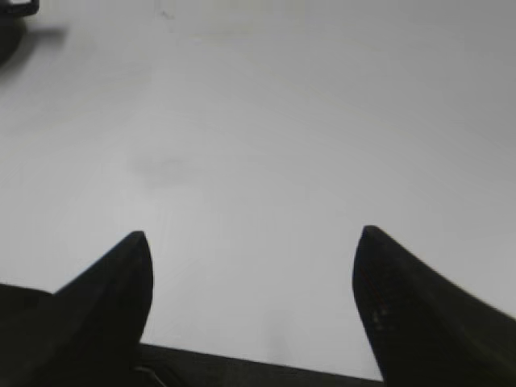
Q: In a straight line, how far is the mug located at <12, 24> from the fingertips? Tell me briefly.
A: Distance is 35.6 cm.
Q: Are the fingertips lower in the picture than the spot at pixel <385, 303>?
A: No.
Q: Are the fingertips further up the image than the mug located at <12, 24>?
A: No.
